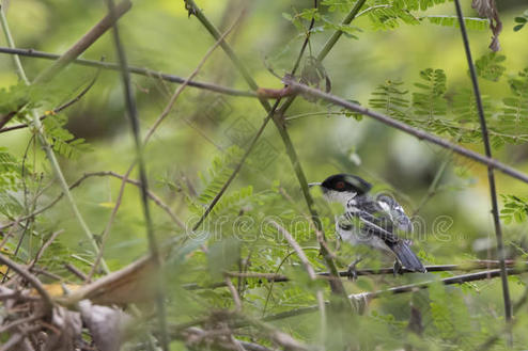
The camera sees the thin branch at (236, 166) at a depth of 95 centimeters.
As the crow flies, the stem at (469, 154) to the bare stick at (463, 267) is 20 centimeters.
